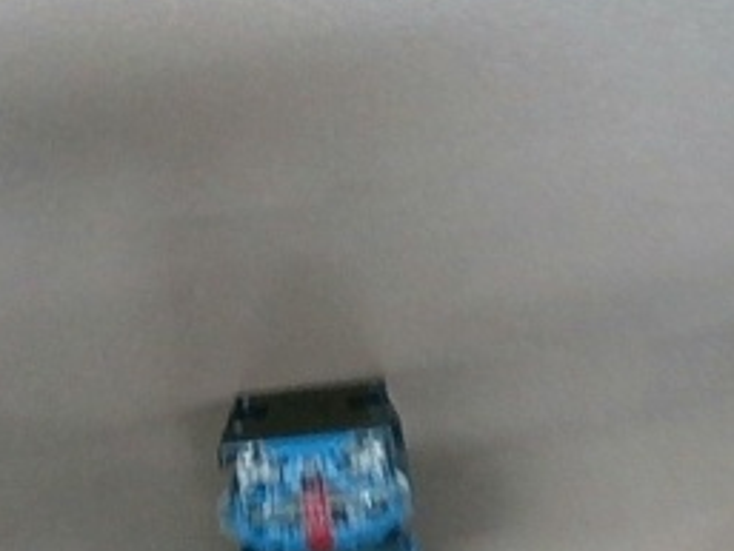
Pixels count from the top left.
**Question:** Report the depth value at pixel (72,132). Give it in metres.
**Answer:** 0.216 meters

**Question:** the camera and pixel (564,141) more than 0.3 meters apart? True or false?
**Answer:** false

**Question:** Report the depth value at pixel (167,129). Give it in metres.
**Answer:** 0.216 meters

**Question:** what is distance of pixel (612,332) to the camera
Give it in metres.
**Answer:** 0.229 meters

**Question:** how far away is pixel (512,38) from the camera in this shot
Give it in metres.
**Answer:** 0.213 meters

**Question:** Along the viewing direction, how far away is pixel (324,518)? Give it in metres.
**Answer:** 0.210 meters

